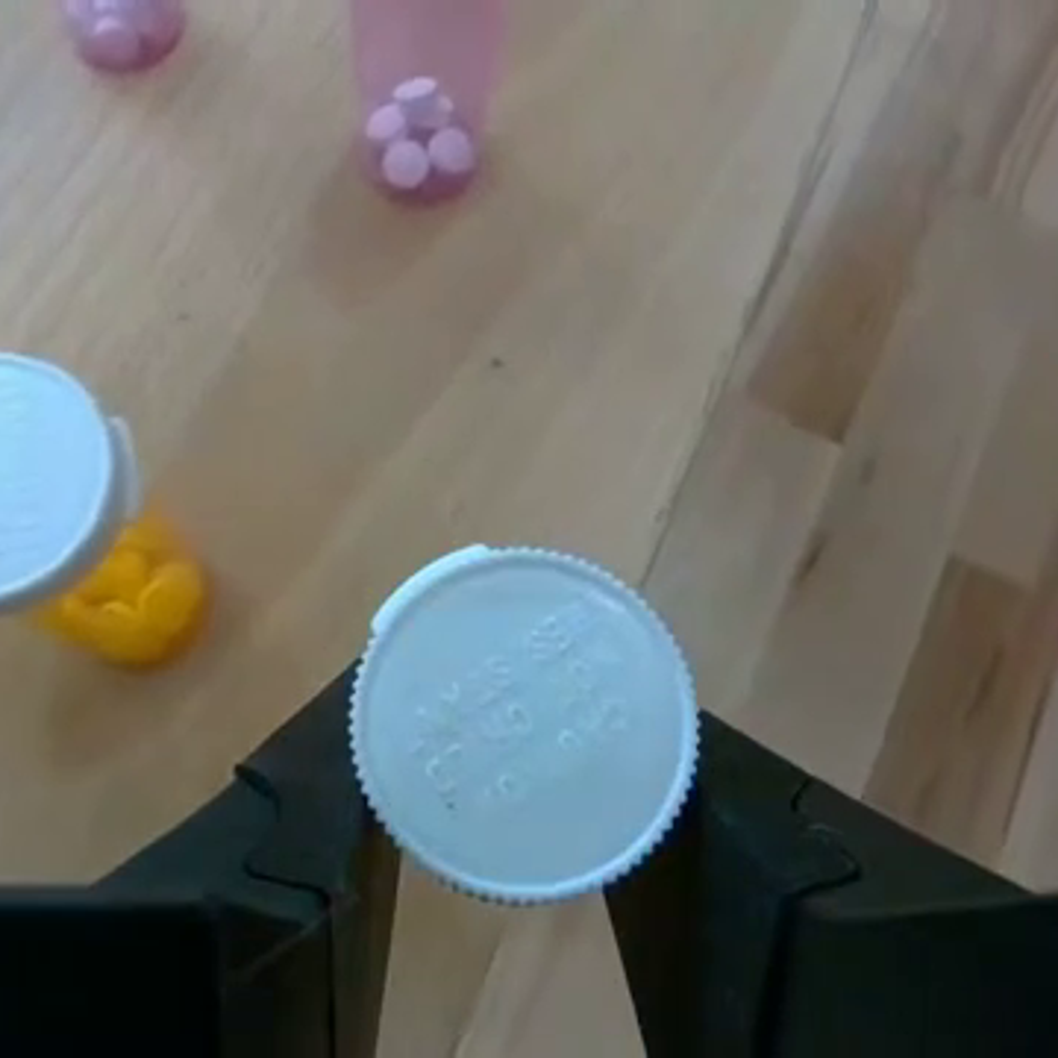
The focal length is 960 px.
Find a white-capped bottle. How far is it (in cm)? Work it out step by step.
Location: (524, 721)
Endpoints: (515, 903), (533, 548)
Size in the image = √((533 − 515)² + (903 − 548)²) = 355 px
Actual size ≈ 2.6 cm
Distance from the camera = focal length × actual size ÷ size in the image = 960 × 2.6 ÷ 355 = 7.0 cm
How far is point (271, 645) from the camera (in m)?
0.157
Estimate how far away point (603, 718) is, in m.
0.071
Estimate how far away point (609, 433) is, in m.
0.167
